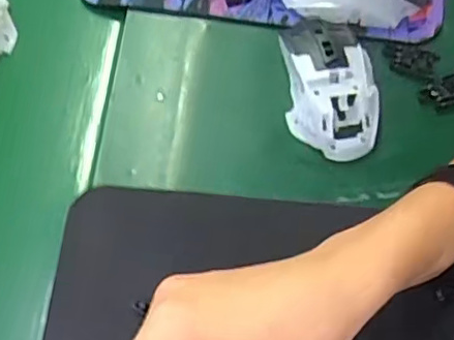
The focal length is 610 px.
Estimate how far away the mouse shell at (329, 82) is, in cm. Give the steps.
Endpoints: (325, 22), (337, 162)
Physical size ≈ 10.3 cm
Apparent size = √((337 − 325)² + (162 − 22)²) = 141 px
Distance = focal length × physical size ÷ apparent size = 610 × 10.3 ÷ 141 = 44.6 cm
